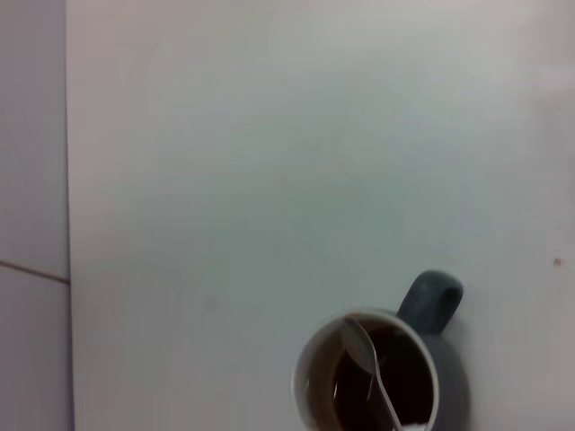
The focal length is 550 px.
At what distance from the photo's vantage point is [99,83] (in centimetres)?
58.5

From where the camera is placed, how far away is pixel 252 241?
444 millimetres

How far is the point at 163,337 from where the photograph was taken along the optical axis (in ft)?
1.477

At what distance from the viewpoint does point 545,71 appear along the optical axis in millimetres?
390

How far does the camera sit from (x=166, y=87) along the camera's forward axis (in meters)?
0.541

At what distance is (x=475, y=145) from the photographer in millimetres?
393

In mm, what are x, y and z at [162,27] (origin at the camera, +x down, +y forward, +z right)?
(-198, 573, -124)

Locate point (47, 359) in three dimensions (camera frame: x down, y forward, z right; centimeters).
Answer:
(11.8, 45.7, -19.4)

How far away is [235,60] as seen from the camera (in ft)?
1.689

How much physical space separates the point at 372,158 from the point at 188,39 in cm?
24.7

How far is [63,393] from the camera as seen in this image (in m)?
0.461

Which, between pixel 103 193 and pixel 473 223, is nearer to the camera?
pixel 473 223

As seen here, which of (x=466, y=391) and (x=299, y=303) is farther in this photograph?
(x=299, y=303)

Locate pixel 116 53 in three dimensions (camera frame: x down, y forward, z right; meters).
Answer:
(-0.176, 0.590, -0.176)

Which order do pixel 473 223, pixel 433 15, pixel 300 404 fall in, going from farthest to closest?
1. pixel 433 15
2. pixel 473 223
3. pixel 300 404

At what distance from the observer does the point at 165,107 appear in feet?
1.749

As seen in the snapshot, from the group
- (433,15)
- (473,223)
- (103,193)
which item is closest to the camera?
(473,223)

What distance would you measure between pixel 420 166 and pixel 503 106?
2.77 inches

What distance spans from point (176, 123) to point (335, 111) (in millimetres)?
160

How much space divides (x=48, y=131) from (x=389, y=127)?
0.341 meters

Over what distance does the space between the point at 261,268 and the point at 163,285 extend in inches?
3.66

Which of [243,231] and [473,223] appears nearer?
[473,223]

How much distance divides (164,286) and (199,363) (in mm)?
75
